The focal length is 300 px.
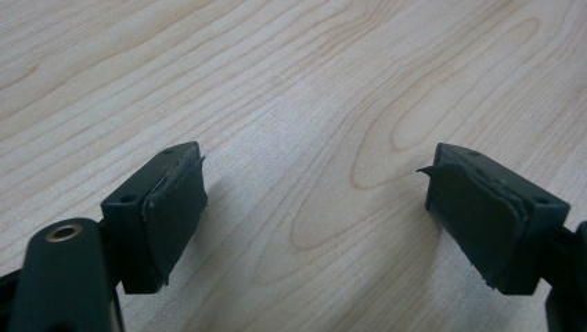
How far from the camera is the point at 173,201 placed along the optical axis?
72 mm

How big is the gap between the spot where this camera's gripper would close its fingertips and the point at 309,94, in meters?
0.033

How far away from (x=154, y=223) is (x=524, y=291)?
0.081 m

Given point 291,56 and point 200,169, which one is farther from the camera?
point 291,56

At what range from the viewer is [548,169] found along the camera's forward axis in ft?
0.358

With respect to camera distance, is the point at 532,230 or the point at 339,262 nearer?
the point at 532,230

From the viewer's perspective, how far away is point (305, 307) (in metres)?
0.090

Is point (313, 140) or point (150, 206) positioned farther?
point (313, 140)

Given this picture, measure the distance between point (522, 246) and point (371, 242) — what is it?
0.043m

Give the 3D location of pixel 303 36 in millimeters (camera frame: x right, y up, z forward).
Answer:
(5, 59, 136)

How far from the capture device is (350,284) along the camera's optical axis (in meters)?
0.093

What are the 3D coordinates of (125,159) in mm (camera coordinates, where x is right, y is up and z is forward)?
(-62, 2, 110)

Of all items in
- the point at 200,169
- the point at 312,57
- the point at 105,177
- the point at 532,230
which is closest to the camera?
the point at 532,230

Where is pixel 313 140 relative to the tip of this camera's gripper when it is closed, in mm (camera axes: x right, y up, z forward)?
(-2, 12, 2)

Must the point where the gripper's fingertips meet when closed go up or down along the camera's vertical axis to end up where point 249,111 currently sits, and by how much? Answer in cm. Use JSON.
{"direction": "up", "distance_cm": 2.4}

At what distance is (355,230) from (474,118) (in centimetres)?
6.8

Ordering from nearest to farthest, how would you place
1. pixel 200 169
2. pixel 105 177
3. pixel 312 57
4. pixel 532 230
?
pixel 532 230, pixel 200 169, pixel 105 177, pixel 312 57

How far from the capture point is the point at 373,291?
0.092m

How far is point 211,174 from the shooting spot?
4.25 inches

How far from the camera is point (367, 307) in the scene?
0.090m

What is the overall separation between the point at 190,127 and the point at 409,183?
0.084 metres

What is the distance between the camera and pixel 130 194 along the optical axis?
0.206 ft

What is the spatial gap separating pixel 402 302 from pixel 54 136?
0.451ft

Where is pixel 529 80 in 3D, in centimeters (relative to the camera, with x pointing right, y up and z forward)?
(10.0, 3.6, 12.6)

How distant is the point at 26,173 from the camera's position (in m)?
0.108

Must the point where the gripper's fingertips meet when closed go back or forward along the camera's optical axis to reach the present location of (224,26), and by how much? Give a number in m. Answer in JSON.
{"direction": "forward", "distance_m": 0.028}

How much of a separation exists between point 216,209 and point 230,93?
4.9cm
